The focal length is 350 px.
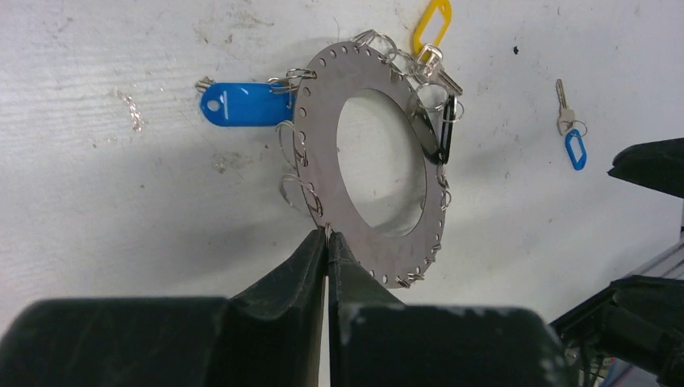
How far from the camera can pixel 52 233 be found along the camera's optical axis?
155mm

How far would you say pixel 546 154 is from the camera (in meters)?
0.330

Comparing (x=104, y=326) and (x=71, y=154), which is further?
(x=71, y=154)

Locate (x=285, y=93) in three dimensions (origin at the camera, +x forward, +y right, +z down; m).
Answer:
(0.192, -0.030, -0.057)

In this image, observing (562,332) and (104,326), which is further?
(562,332)

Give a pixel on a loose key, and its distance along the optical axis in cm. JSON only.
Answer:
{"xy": [563, 105], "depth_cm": 33.2}

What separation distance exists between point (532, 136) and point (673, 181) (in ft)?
0.584

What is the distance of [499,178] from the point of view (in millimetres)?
302

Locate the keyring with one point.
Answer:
(323, 121)

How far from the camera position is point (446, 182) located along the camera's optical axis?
0.258m

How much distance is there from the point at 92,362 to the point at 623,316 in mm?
522

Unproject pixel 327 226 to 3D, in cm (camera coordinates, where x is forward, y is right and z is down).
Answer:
(15.6, -0.6, 1.3)

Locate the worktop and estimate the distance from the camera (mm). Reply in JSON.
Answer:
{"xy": [121, 201], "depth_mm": 166}

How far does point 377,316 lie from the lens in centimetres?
3.3

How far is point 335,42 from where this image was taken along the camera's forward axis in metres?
0.209

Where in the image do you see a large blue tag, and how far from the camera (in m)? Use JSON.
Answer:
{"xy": [242, 103], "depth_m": 0.183}

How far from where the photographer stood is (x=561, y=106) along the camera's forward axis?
33.1 centimetres

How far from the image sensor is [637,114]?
409mm

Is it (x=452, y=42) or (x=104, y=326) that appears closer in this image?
(x=104, y=326)

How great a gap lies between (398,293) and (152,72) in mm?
211

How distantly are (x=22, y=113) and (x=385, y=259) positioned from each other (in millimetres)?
178
